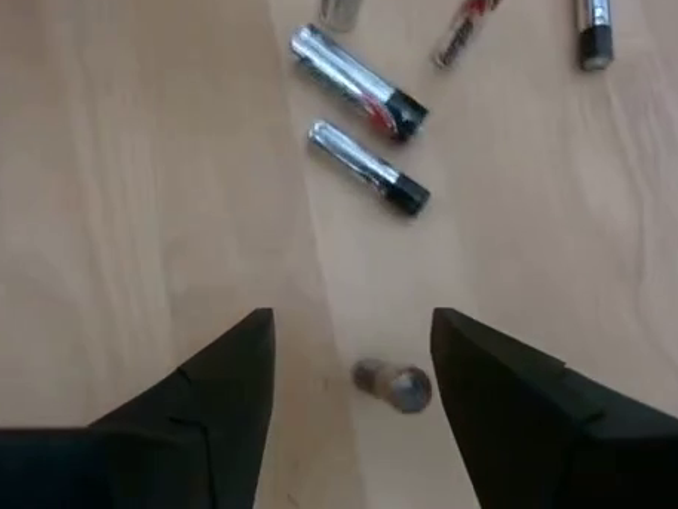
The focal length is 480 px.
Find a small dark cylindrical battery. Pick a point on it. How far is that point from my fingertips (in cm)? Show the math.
Where the fingertips would meet: at (355, 326), depth ≈ 10.9 cm
Small dark cylindrical battery: at (393, 113), depth ≈ 15.1 cm
Ahead = object depth - fingertip depth = 15.1 - 10.9 = 4.2 cm
Right of the fingertips ≈ 1.6 cm
Down from the fingertips ≈ -5.9 cm
Total distance = √(ahead² + right² + down²) = √(4.2² + 1.6² + (-5.9)²) = 7.4 cm
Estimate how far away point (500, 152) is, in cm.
16.4
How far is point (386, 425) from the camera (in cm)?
14.3
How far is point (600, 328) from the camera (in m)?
0.153
